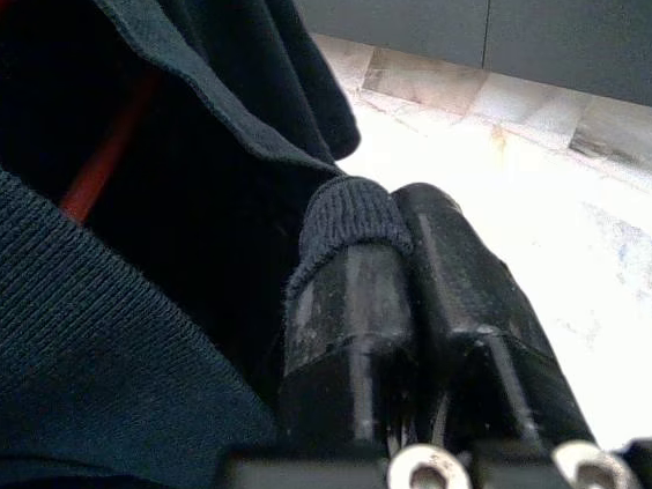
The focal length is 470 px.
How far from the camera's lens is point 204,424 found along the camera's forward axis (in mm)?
90

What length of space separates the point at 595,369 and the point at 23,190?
2.570 feet

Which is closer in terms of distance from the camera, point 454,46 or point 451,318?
point 451,318

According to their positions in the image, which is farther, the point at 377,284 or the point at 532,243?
the point at 532,243

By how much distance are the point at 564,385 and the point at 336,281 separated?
36mm

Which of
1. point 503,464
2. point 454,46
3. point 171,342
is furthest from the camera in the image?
point 454,46

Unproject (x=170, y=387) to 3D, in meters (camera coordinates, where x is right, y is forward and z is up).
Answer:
(-0.028, 0.086, -0.026)

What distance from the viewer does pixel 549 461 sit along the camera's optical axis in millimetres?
57

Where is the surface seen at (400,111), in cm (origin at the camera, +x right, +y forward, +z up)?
(17.5, 108.3, 31.3)

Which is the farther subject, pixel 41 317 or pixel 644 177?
pixel 644 177

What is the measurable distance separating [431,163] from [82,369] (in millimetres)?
946

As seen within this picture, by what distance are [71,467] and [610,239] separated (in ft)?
2.919

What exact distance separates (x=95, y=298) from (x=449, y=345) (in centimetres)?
5.5

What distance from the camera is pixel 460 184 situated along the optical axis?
3.027ft

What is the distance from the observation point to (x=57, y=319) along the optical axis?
7.5 cm

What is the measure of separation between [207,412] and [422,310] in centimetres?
5.1

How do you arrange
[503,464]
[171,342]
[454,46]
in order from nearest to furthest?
[503,464] → [171,342] → [454,46]

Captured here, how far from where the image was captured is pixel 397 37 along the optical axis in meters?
0.816

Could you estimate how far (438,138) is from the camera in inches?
39.70

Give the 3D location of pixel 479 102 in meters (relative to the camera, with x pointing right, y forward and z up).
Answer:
(0.351, 1.048, 0.326)

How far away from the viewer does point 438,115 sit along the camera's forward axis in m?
1.052

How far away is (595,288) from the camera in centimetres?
75.0

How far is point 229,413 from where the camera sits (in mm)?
89
